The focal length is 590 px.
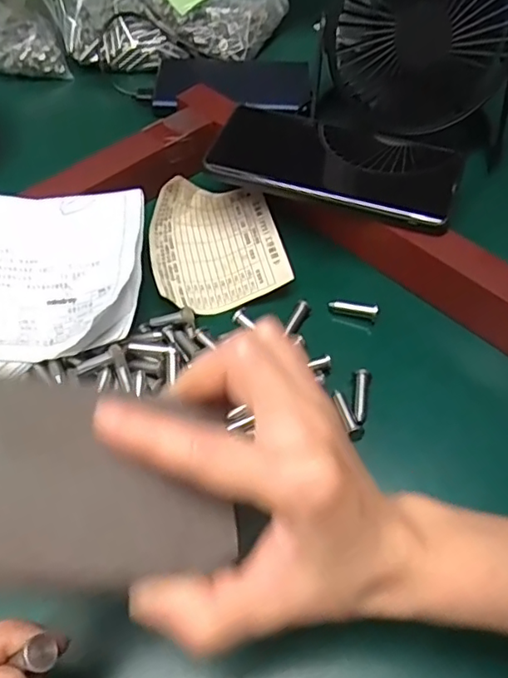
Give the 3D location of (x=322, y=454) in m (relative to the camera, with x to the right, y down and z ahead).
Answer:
(0.023, 0.039, 0.199)

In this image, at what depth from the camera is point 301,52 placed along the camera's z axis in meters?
0.524

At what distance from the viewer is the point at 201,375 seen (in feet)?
0.699

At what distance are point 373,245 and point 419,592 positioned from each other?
0.741ft

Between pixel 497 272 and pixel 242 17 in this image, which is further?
pixel 242 17

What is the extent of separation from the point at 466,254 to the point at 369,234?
2.44 inches

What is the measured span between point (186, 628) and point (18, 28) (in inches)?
19.97

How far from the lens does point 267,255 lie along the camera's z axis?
0.388m

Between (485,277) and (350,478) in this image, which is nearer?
(350,478)

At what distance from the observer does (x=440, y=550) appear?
0.743ft

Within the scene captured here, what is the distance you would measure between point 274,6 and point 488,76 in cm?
22.4

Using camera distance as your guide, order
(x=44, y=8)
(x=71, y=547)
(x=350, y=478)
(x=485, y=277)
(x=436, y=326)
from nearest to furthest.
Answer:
(x=71, y=547) < (x=350, y=478) < (x=485, y=277) < (x=436, y=326) < (x=44, y=8)

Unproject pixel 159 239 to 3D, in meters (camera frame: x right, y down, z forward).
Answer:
(-0.064, -0.067, 0.397)

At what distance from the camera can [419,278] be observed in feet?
1.225

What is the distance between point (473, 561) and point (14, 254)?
0.296 meters

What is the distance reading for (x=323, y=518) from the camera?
19.3cm

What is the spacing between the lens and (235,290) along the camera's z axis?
0.379m

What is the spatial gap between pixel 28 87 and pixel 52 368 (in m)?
0.318

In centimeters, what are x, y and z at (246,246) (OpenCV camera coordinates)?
(-0.5, -6.2, 39.9)

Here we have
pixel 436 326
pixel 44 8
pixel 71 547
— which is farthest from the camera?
pixel 44 8

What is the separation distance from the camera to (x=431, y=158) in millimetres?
488

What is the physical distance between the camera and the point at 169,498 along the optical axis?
202mm

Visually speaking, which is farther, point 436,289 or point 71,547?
point 436,289
